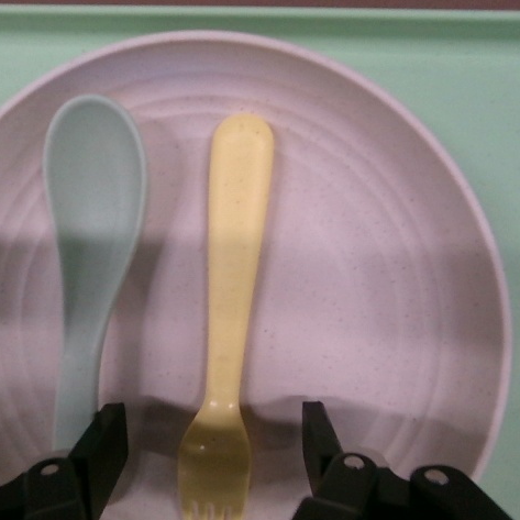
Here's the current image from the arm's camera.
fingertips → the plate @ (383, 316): 7.5 cm
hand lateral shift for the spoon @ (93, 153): left by 3.9 cm
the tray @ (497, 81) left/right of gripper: right
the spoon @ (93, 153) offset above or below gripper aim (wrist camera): up by 9.9 cm
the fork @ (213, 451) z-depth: 14.7 cm
